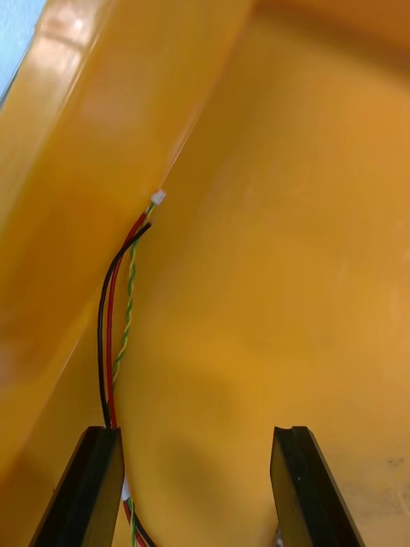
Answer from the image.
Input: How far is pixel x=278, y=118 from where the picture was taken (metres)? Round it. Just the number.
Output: 0.13
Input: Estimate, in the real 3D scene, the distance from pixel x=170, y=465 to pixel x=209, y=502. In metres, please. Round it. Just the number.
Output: 0.02
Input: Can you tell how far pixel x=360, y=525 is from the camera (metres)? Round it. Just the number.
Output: 0.13
